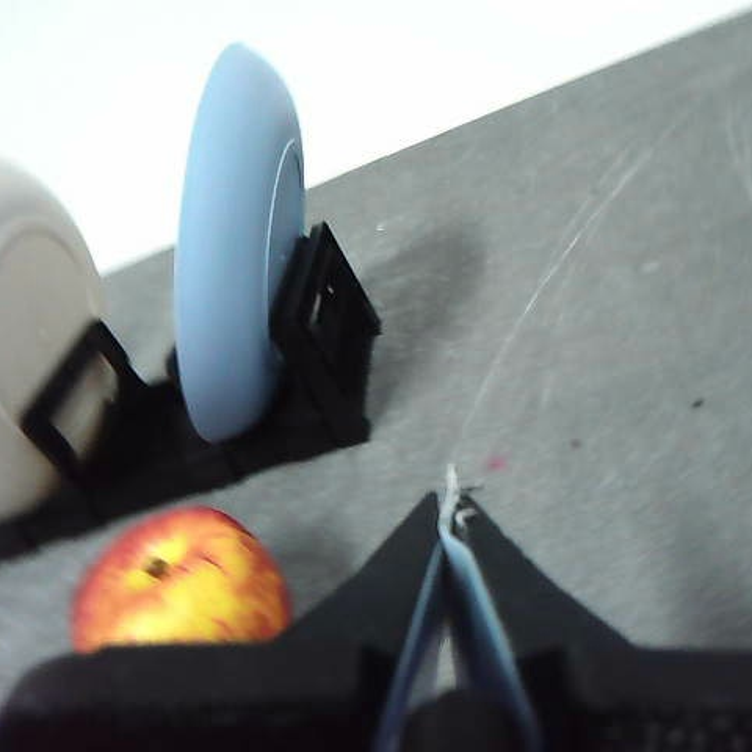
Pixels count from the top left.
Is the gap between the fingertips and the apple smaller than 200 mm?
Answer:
Yes.
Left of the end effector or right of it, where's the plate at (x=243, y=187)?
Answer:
Left.
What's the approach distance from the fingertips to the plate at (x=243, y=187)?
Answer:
Approximately 189 mm.
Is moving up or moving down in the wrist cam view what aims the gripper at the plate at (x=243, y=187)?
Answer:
Up.
